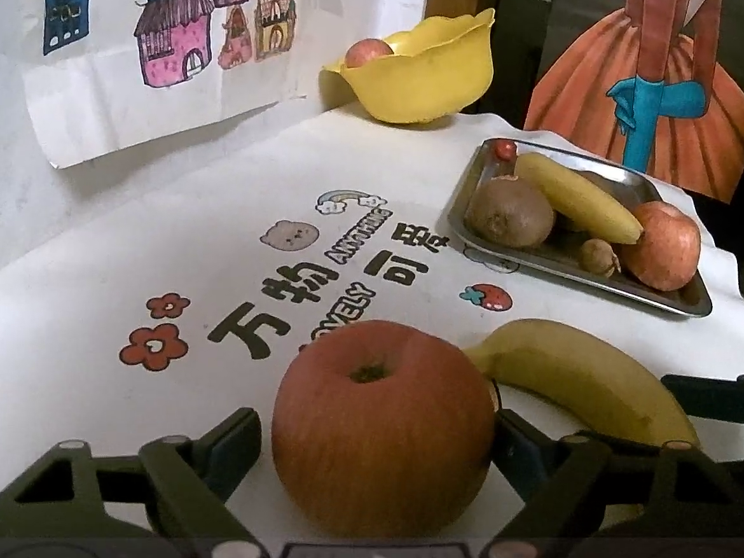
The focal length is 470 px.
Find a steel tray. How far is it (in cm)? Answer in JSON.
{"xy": [623, 183], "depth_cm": 49.0}
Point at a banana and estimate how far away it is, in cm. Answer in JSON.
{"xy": [609, 390], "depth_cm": 17.5}
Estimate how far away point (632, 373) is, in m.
0.18
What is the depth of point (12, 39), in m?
0.17
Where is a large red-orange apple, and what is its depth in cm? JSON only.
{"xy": [383, 416], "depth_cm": 11.4}
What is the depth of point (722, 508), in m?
0.06
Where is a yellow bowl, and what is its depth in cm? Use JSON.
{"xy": [439, 69], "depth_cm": 45.9}
